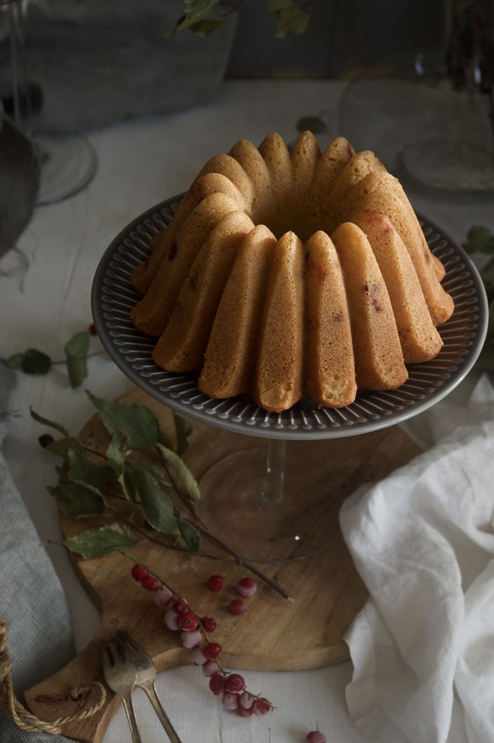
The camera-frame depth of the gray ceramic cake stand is 92 cm.
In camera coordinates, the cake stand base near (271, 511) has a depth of 112 cm.
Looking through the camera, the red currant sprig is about 100 cm away.
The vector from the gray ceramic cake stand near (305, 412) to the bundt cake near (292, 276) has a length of 9 cm.
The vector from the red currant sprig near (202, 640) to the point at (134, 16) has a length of 74 cm.
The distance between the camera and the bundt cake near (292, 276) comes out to 90 cm.
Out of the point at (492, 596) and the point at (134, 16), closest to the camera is the point at (492, 596).
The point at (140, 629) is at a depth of 100 cm.
